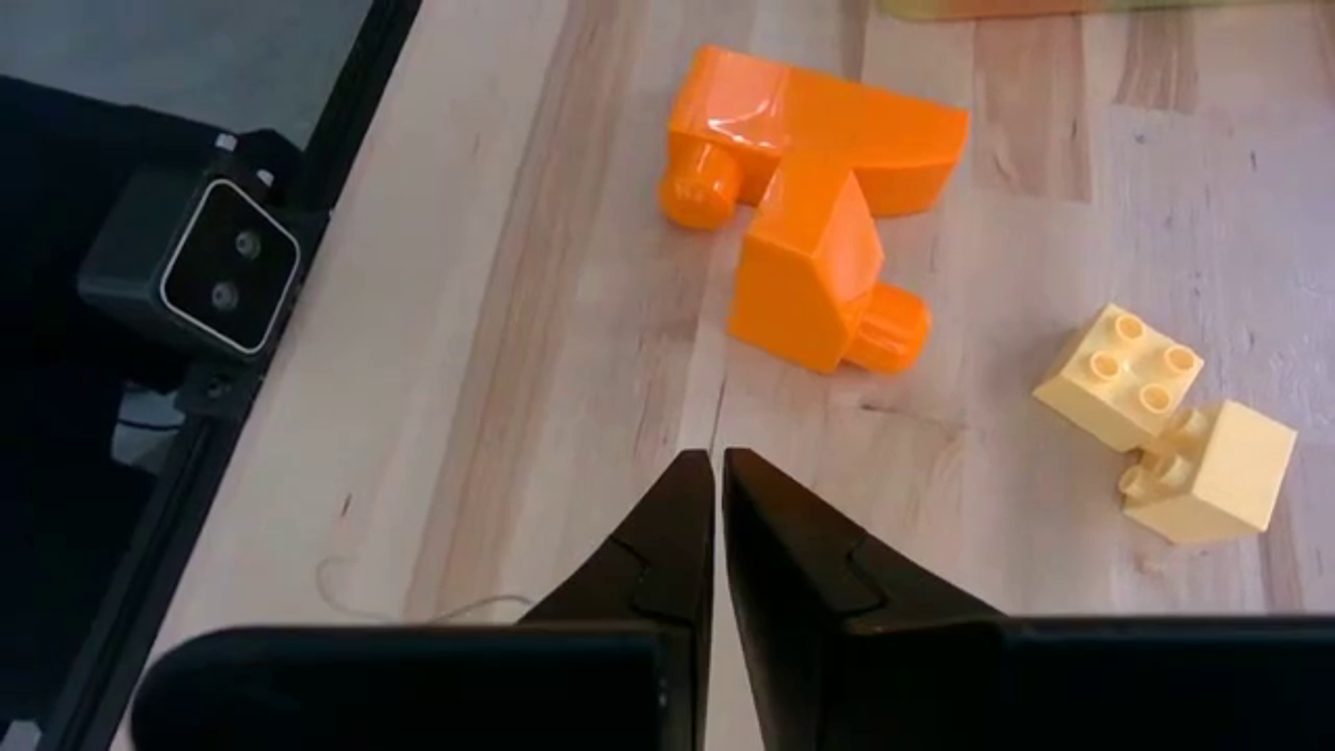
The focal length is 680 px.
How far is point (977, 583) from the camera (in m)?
0.199
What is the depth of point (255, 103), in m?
0.269
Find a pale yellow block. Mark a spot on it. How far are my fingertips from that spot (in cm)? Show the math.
Where the fingertips would meet: at (730, 486), depth ≈ 10.9 cm
Pale yellow block: at (1123, 372), depth ≈ 19.9 cm
Forward = object depth - fingertip depth = 19.9 - 10.9 = 9.0 cm
Right of the fingertips ≈ 12.6 cm
Down from the fingertips ≈ -1.8 cm
Straight-line distance = sqrt(forward^2 + right^2 + down^2) = sqrt(9.0^2 + 12.6^2 + (-1.8)^2) = 15.6 cm
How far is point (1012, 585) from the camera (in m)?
0.199
